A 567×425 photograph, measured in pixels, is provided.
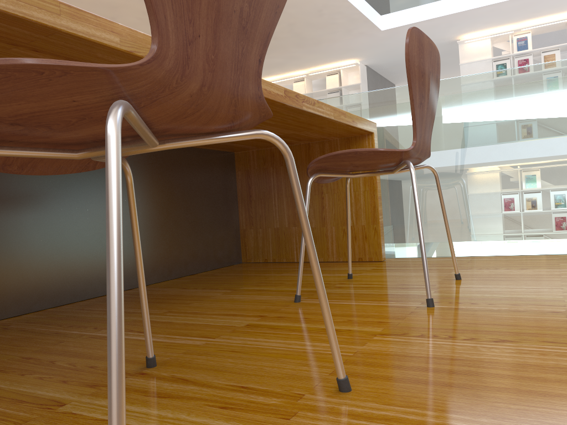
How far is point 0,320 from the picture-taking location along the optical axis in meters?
1.39

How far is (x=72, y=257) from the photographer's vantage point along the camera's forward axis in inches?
63.0

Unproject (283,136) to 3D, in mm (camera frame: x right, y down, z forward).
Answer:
(1, -316, 2052)

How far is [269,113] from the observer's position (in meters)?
0.64

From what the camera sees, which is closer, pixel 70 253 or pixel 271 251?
pixel 70 253

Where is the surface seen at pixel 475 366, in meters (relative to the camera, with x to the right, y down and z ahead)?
(0.29, 0.23, 0.75)

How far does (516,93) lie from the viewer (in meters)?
2.00

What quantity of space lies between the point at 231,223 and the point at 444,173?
1.02m

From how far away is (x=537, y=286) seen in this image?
4.37ft

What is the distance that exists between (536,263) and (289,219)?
3.47ft

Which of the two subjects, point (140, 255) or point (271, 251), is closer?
point (140, 255)

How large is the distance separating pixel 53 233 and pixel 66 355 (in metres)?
0.68

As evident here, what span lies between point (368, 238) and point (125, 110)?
1821mm

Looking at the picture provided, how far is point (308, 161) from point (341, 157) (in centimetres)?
97

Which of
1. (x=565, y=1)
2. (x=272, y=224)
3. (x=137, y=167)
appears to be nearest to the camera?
(x=137, y=167)

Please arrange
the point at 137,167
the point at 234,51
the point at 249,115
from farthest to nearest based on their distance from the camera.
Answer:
the point at 137,167 > the point at 249,115 > the point at 234,51

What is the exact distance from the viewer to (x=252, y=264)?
236cm

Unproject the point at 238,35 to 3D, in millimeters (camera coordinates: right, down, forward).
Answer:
(-50, -197, 545)

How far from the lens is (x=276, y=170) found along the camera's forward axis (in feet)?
7.72

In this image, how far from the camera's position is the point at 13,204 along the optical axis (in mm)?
1436

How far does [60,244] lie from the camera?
1.57m

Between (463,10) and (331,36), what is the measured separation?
183 centimetres
